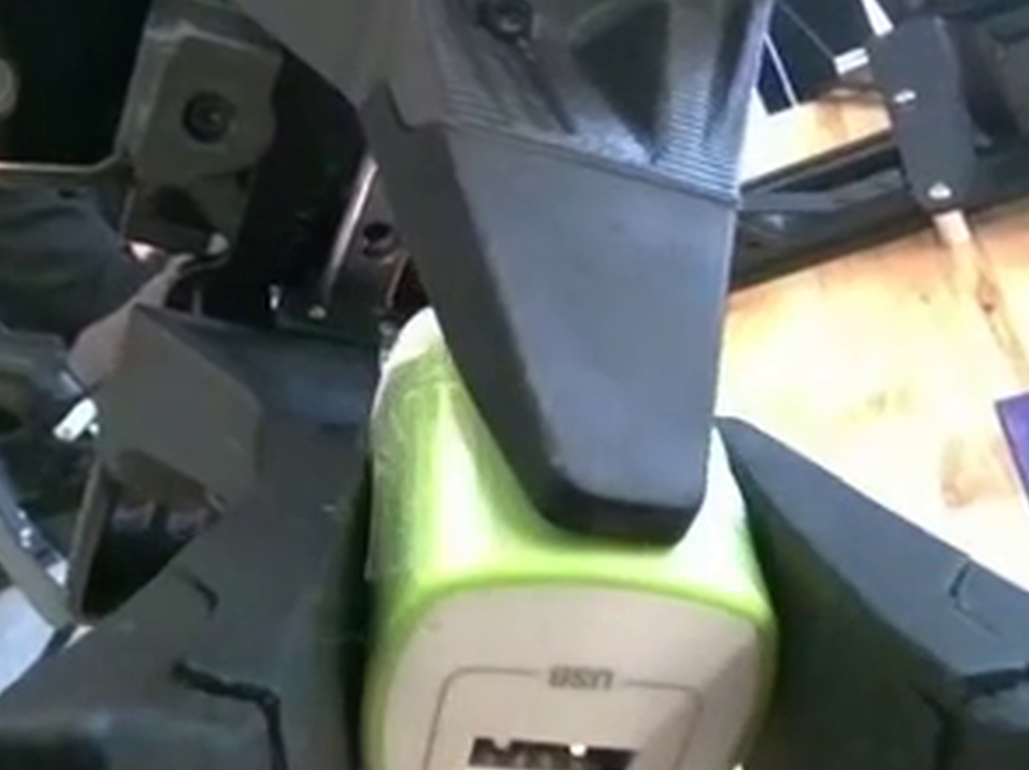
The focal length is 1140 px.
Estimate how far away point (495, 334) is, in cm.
8.8
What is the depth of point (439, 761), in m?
0.085
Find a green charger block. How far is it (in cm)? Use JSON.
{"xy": [572, 666], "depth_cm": 8.2}
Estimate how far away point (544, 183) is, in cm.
9.6
